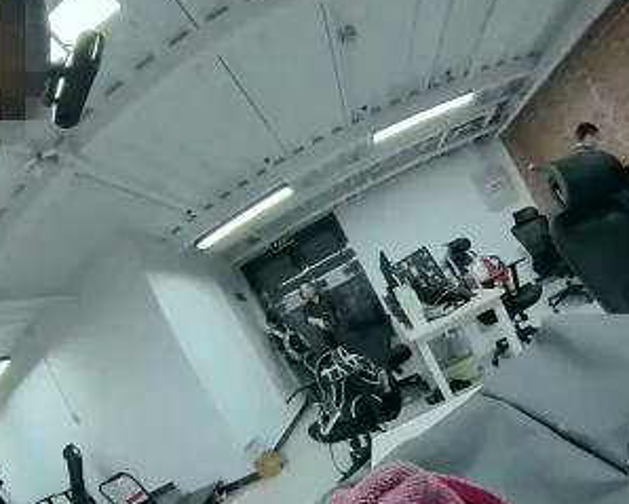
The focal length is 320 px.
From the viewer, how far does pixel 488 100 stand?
13.233ft

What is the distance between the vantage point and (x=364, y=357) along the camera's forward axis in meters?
1.865

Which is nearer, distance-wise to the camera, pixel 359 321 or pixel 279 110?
pixel 359 321

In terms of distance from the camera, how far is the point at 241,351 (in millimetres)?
4070

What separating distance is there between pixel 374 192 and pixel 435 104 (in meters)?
1.843

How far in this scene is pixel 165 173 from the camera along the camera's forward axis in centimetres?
298.6

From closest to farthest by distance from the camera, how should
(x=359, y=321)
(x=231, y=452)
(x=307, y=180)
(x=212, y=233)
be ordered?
1. (x=359, y=321)
2. (x=231, y=452)
3. (x=212, y=233)
4. (x=307, y=180)

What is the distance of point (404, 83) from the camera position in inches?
132.86

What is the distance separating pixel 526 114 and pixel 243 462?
579.7 centimetres

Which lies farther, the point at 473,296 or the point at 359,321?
the point at 359,321

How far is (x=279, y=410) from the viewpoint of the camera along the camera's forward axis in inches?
153.54

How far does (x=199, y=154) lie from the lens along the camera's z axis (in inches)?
118.93

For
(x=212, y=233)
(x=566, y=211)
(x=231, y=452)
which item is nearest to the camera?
(x=566, y=211)

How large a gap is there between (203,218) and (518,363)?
4.043 metres

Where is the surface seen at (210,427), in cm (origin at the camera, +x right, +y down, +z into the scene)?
(-113.5, 170.1, 289.4)

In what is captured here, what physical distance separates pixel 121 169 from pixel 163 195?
0.686 meters

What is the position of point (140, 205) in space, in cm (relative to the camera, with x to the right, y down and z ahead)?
(-171.4, -51.8, 316.7)

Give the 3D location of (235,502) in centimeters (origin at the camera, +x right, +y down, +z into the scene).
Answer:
(-85.9, 226.7, 238.3)

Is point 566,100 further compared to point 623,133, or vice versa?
point 566,100

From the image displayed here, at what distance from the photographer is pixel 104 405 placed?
3.129m

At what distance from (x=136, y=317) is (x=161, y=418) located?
109.4 centimetres

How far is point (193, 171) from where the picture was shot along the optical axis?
320.0 cm

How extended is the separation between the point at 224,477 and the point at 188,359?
1310mm
